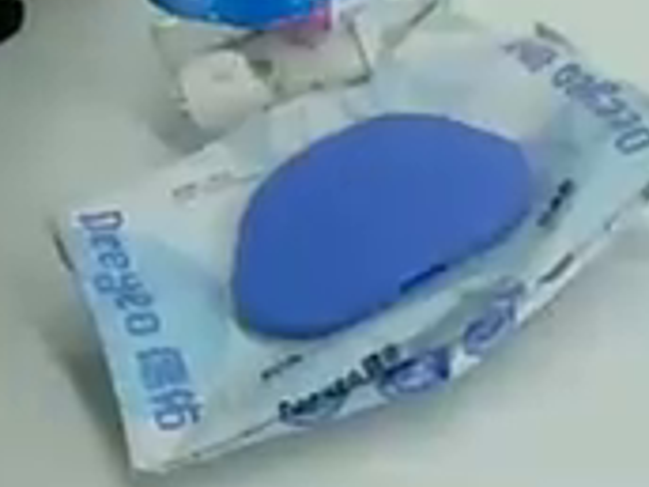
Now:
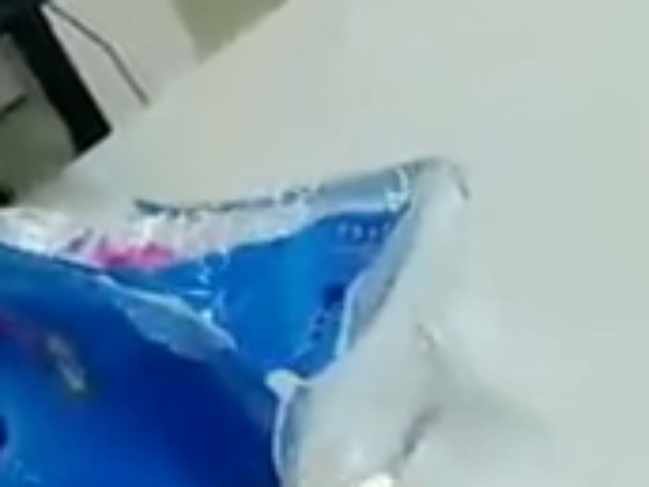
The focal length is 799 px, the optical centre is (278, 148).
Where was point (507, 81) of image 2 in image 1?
out of view
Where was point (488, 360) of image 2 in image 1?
[465, 5]
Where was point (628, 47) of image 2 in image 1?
out of view
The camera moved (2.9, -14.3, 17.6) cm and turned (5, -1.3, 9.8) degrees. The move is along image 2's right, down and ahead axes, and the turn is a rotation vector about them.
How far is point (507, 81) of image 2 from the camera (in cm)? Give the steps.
In image 1: out of view, so can't triangulate
Depth ≈ 43.9 cm
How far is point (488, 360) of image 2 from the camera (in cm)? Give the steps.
In image 1: (465, 5)
Lens distortion: too large to triangulate
Depth ≈ 28.6 cm
